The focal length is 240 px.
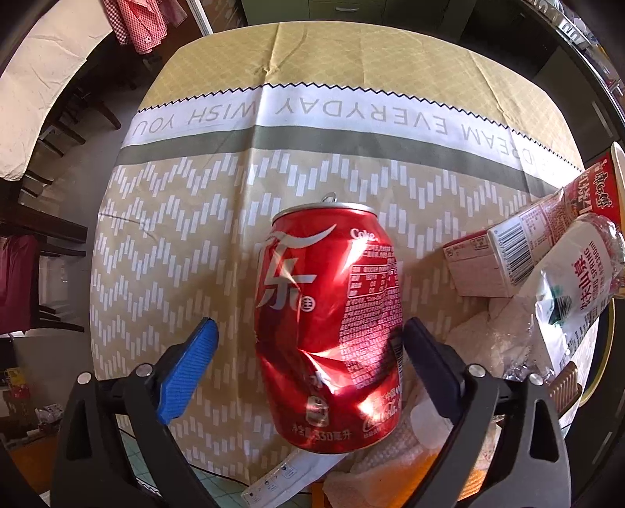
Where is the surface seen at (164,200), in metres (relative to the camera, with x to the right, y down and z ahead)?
(-0.116, -0.045, 0.164)

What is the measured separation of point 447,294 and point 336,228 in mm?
104

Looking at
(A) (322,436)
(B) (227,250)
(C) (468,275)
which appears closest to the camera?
(A) (322,436)

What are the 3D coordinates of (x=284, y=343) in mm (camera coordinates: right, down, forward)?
(-10, 32, 86)

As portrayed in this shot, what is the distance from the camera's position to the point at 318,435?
0.079m

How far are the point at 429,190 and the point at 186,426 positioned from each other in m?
0.262

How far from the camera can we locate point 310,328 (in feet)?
0.273

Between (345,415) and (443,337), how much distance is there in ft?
0.321

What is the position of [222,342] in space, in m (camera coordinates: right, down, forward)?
(-0.059, 0.058, 0.148)

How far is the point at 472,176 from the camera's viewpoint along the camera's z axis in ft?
0.498

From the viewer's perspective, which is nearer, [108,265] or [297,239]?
[297,239]

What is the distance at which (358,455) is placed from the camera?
0.131 meters

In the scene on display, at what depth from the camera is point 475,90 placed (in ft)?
0.535

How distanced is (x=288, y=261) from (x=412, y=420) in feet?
0.440

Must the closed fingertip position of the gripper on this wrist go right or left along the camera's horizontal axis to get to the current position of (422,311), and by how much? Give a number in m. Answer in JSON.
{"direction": "right", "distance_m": 0.074}

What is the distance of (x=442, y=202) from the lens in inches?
5.92

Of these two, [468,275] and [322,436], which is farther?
[468,275]

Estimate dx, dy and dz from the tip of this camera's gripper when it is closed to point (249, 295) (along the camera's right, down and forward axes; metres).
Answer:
(-0.038, -0.010, 0.018)

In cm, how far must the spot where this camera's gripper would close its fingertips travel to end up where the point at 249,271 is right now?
5.0

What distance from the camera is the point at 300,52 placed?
178 mm

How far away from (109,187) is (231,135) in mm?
140

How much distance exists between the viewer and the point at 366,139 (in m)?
0.160

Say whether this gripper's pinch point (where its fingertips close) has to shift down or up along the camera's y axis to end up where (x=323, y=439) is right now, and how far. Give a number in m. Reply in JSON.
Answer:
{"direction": "down", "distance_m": 0.041}

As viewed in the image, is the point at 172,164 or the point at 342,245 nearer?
the point at 342,245

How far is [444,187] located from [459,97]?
115 mm

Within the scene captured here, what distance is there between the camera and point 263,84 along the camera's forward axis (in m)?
0.174

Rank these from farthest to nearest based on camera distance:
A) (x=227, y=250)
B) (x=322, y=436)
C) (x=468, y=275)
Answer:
(x=227, y=250) → (x=468, y=275) → (x=322, y=436)
